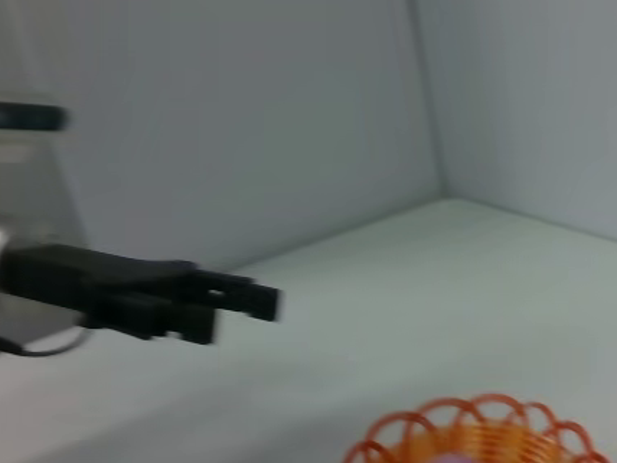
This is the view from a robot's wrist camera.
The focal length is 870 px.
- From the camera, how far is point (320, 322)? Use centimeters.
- 74.0 centimeters.
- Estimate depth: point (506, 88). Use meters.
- 0.834 meters.
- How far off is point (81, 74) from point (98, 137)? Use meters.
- 0.062 meters.
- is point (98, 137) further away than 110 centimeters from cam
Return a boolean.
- False
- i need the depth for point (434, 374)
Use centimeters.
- 59.9 centimeters.
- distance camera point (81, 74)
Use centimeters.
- 85.6 centimeters.
